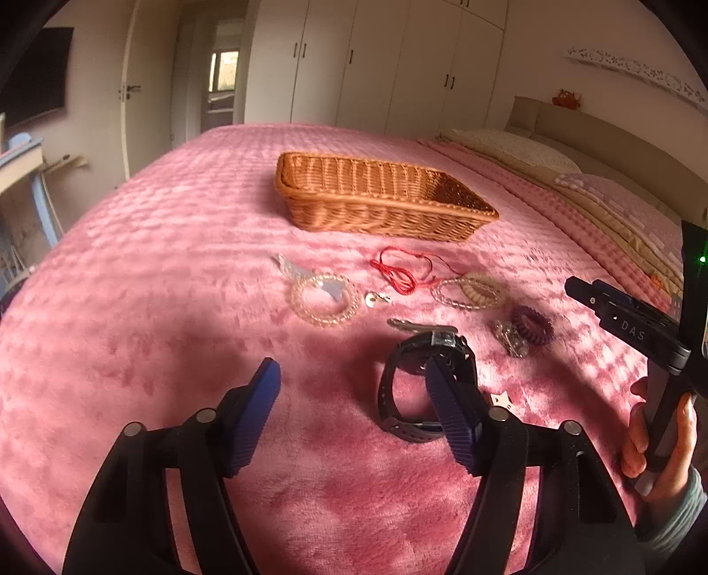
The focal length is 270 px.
closer: the spot at pixel (x=487, y=243) or the spot at pixel (x=454, y=475) = spot at pixel (x=454, y=475)
distance the spot at pixel (x=357, y=323) to the spot at pixel (x=443, y=322) (centimeters) = 7.6
the spot at pixel (x=357, y=323) camera range (centimeters) = 20.8
the spot at pixel (x=276, y=516) depth value (centimeters) = 9.4
depth of the spot at pixel (x=371, y=446) (centimeters) = 13.3
estimated 3D distance, the spot at pixel (x=276, y=516) to the spot at pixel (x=371, y=446) (centimeters) = 6.5
